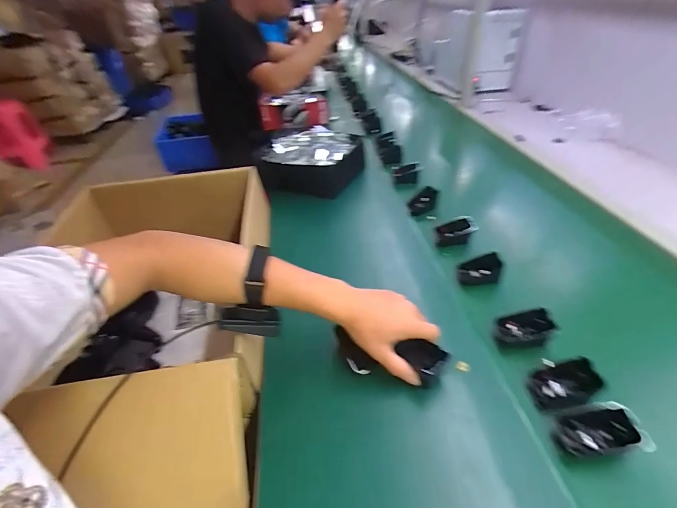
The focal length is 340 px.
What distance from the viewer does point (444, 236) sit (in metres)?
0.647

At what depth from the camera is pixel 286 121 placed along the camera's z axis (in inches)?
49.41

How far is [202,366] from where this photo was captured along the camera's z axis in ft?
1.330

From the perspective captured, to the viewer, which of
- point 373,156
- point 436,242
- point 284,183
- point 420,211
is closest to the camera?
point 436,242

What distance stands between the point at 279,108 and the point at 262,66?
14.7cm

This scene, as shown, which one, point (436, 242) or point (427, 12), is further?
point (427, 12)

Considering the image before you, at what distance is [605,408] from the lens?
1.193ft

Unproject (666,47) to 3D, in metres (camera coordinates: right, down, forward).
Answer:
(0.986, -0.619, 1.036)

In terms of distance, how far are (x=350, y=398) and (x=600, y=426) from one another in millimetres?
271

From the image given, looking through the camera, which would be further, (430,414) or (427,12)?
(427,12)

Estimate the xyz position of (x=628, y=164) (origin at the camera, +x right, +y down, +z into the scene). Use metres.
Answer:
(0.959, -0.295, 1.139)

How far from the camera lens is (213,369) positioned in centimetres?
40.7

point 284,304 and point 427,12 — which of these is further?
point 427,12

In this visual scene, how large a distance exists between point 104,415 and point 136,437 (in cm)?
4.5

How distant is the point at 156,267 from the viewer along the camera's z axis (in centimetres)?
37.4

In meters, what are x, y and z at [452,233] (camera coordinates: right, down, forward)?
(0.213, -0.038, 0.647)

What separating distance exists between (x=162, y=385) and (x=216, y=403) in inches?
2.64

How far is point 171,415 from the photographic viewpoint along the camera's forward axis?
40.8cm

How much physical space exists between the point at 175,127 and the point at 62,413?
227.8 cm

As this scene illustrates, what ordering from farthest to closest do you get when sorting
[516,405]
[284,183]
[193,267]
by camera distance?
1. [284,183]
2. [516,405]
3. [193,267]

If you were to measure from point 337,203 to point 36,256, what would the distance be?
62.2 cm

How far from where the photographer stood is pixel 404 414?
424 mm

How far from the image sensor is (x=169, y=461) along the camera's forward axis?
398 millimetres
